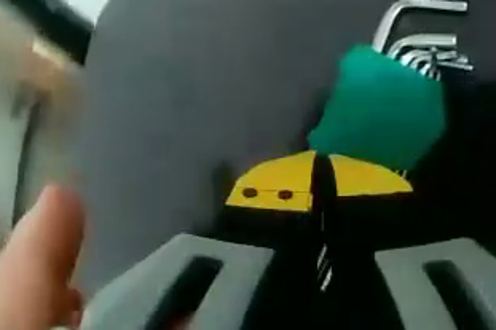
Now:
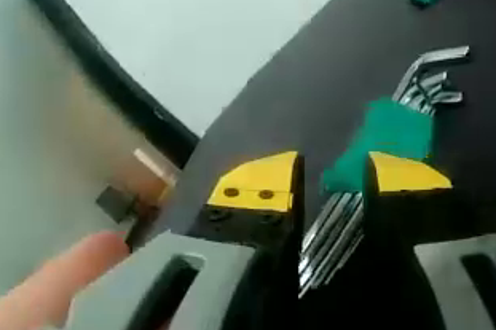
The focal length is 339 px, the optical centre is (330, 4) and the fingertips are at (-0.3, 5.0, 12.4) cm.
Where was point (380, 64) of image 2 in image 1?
out of view
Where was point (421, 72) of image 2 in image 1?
[404, 12]
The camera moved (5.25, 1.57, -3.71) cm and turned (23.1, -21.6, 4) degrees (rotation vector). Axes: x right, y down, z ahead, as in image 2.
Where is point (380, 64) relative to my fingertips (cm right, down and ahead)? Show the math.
In image 1: out of view, so can't triangulate
Estimated depth ≈ 21.7 cm
Right of the camera = (x - centre x) × depth / focal length = (380 - 330) × 21.7 / 339 = 3.2 cm
Down from the camera = (y - centre y) × depth / focal length = (64 - 4) × 21.7 / 339 = 3.8 cm
Offset = (right, down, depth) - fingertips = (3.2, 3.8, 21.7) - (-0.3, 5.0, 12.4) = (3.5, -1.2, 9.3) cm
Between the fingers? no
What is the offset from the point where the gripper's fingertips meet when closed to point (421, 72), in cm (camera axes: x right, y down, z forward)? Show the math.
In image 1: (404, 12)
Lens distortion: small
Corrected for the turn = (404, 12) rotated by (-23.1, 21.6, -4) degrees = (584, 163)
Disparity in x = 584 - 421 = 163 px
Pixels from centre = 584 - 330 = 254 px
Depth = (focal length × move right - pixels from centre × move ahead) / disparity = (339 × 5.25 - 254 × (-3.71)) / 163 = (1779.75 - (-942.34)) / 163 = 2722.09 / 163 = 16.7 cm
Right of the camera ≈ 4.7 cm
Down from the camera ≈ 3.5 cm
Offset = (right, down, depth) - fingertips = (4.7, 3.5, 16.7) - (-0.3, 5.0, 12.4) = (5.0, -1.5, 4.3) cm
Between the fingers? no
